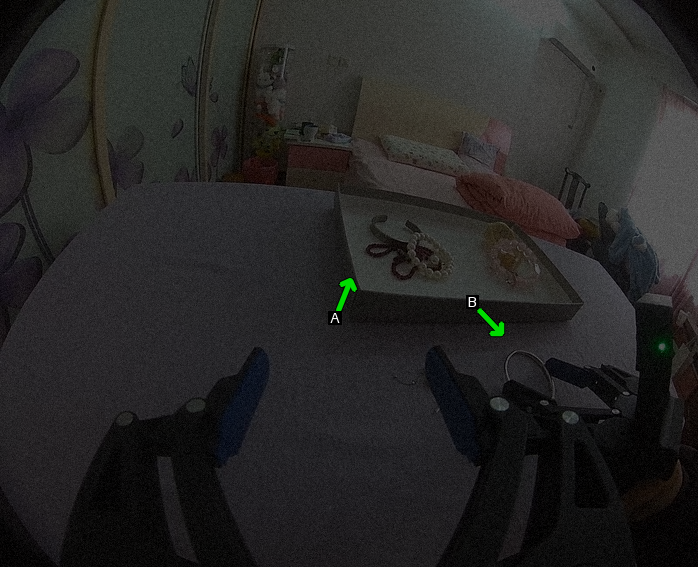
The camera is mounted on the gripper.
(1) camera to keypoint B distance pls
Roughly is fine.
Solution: 0.24 metres
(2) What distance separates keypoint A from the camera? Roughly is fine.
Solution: 0.22 metres
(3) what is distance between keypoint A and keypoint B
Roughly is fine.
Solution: 0.17 metres
